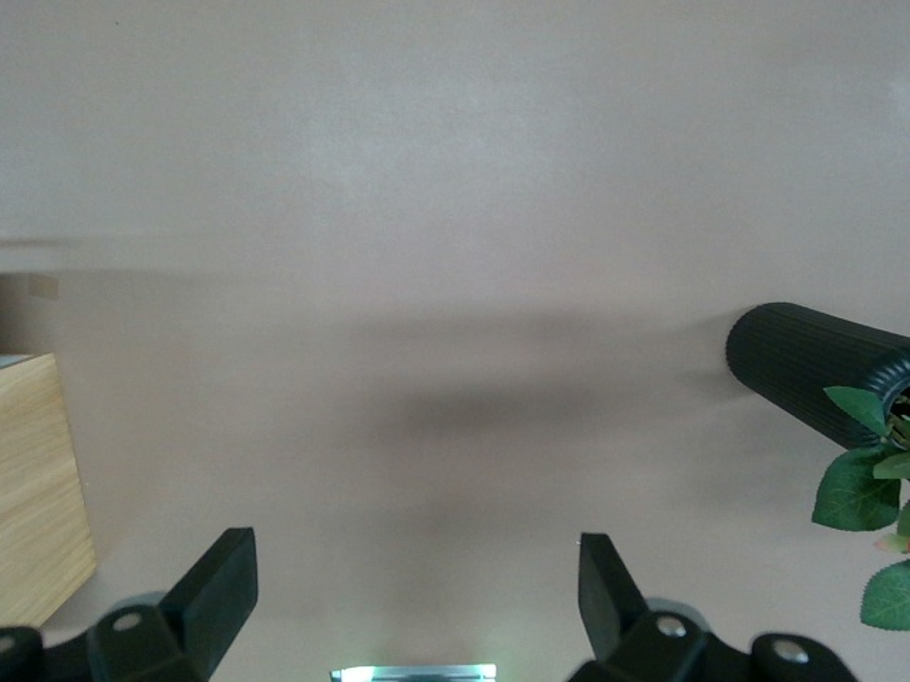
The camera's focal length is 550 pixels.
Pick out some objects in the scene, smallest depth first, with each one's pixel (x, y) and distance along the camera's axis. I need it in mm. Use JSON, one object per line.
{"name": "black ribbed vase", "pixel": [787, 353], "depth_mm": 461}
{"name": "light wooden box", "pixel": [46, 549], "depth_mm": 533}

